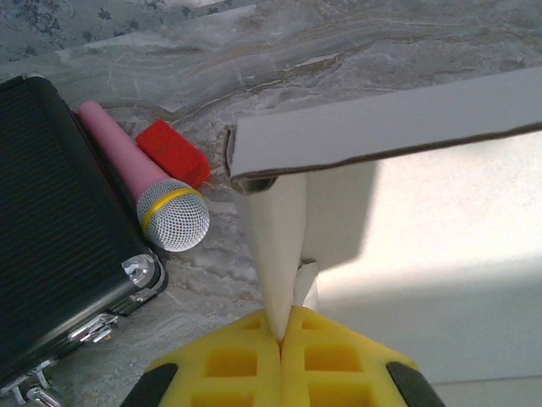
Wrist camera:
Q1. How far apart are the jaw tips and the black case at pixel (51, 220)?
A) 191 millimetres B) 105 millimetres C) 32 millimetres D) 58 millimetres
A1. A

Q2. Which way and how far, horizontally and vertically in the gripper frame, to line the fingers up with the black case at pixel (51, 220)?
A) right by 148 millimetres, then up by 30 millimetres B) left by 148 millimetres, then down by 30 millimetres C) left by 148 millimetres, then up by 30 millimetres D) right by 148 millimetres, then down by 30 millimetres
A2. B

